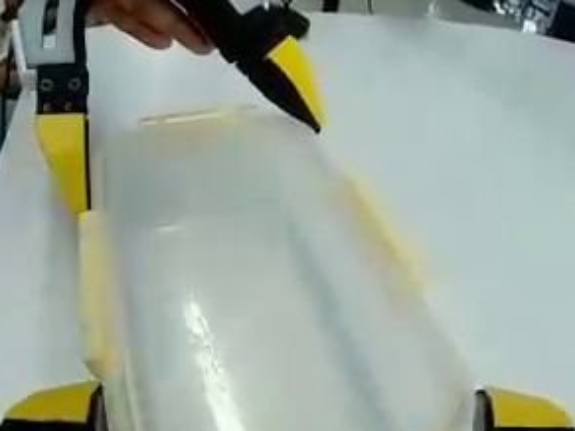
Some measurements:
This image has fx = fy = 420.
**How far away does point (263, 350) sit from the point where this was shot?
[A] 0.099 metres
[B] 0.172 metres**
B

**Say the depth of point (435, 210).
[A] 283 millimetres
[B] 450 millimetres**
A

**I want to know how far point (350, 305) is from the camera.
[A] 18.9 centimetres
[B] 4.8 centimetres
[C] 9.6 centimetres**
A

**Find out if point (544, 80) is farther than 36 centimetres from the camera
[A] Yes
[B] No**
A

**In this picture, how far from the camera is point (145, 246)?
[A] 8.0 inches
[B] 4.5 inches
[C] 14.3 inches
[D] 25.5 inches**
A

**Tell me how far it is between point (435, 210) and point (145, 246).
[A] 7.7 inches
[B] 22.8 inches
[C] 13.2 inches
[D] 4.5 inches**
A

